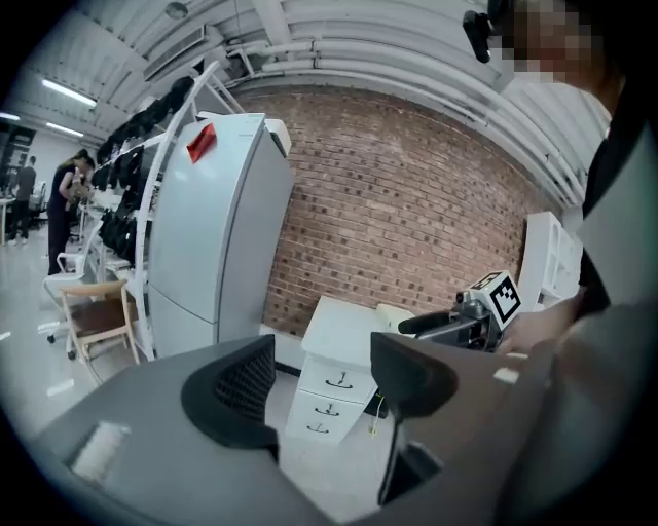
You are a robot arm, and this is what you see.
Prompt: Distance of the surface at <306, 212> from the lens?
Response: 106.7 centimeters

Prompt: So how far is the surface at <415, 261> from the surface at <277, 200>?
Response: 100.1 centimeters

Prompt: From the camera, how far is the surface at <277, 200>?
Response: 84.2 centimeters

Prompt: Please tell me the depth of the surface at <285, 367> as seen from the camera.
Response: 109.9 centimeters

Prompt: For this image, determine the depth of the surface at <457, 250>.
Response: 97.3 centimeters

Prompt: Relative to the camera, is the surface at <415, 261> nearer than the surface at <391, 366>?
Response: no

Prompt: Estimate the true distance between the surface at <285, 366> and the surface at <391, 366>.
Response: 136.7 centimeters

